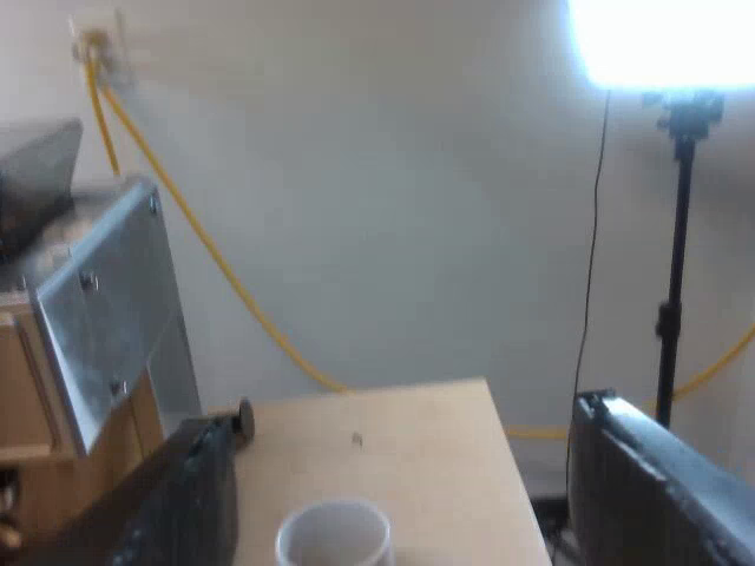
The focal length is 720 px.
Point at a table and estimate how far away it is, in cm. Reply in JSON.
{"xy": [437, 432], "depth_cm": 78.2}
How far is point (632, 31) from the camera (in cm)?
91.4
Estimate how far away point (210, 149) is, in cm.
126.4
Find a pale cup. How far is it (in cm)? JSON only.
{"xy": [334, 533], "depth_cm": 56.0}
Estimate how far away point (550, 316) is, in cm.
140.2
